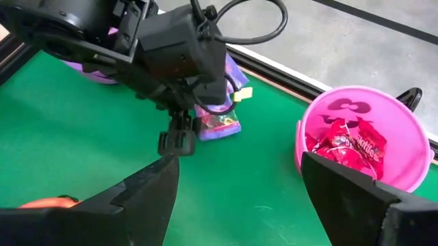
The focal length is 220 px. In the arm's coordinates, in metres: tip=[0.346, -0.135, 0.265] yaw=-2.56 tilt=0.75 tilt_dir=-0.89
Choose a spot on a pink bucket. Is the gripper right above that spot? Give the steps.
Pink bucket: pixel (400, 140)
Spot straight below the gripper: (245, 197)
Gap right in the picture ≈ 0.207 m
Gap up in the picture ≈ 0.066 m
Picture right, in the arm's axes = (cos(yaw), sin(yaw)) = (cos(-2.56), sin(-2.56)) = (-0.836, -0.549)
Picture up, in the arm's axes = (-sin(yaw), cos(yaw)) = (0.549, -0.836)
Move = gap right × picture right + gap up × picture up = 0.207 × (-0.836, -0.549) + 0.066 × (0.549, -0.836) = (-0.137, -0.169) m
Goal = tip + move = (0.346, -0.135) + (-0.137, -0.169) = (0.209, -0.304) m
Length of the move = √((-0.137)² + (-0.169)²) = 0.218 m
Lined up (within 0.02 m)? 0.218 ≥ 0.02, so no
